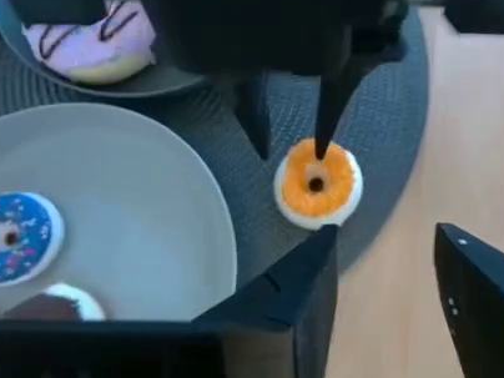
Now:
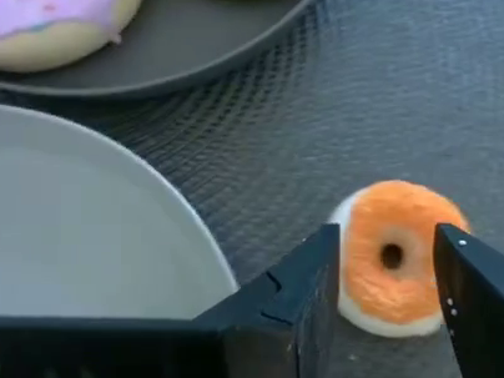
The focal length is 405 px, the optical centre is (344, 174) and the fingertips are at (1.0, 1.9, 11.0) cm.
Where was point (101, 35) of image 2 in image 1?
[146, 61]
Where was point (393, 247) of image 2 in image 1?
[317, 180]
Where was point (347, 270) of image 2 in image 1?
[283, 189]
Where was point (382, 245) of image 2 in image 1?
[309, 178]
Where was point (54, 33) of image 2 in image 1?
[121, 61]
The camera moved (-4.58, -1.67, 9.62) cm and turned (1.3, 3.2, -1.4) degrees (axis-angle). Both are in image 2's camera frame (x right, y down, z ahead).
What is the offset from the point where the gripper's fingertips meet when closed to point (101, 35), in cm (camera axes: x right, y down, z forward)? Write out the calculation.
Match in image 1: (146, 61)
Lens distortion: small, but there's too little parallax to triangulate reliably
Depth ≈ 14.7 cm
Right of the camera = (x − centre x) × depth / focal length = (101 − 344) × 14.7 / 405 = -8.8 cm
Down from the camera = (y − centre y) × depth / focal length = (35 − 174) × 14.7 / 405 = -5.0 cm
From the fingertips = (right, down, depth) − fingertips = (-8.8, -5.0, 14.7) − (1.0, 1.9, 11.0) = (-9.8, -6.9, 3.7) cm
Between the fingers? no
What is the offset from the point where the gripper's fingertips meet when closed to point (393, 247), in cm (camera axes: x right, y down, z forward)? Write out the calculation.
Match in image 1: (317, 180)
Lens distortion: small
With the camera's turn undone = (317, 180) rotated by (-1.3, -3.2, 1.4) degrees = (294, 188)
Parallax in x = 294 − 393 = -99 px
Pixels from centre = 294 − 344 = -50 px
Depth = (focal length × move right − pixels from centre × move ahead) / parallax = (405 × (-4.58) − (-50) × 9.62) / (-99) = (-1854.9 − (-481)) / (-99) = -1373.9 / (-99) = 13.9 cm
Right of the camera = (x − centre x) × depth / focal length = (393 − 344) × 13.9 / 405 = 1.7 cm
Down from the camera = (y − centre y) × depth / focal length = (247 − 174) × 13.9 / 405 = 2.5 cm
From the fingertips = (right, down, depth) − fingertips = (1.7, 2.5, 13.9) − (1.0, 1.9, 11.0) = (0.7, 0.6, 2.9) cm
Between the fingers? no
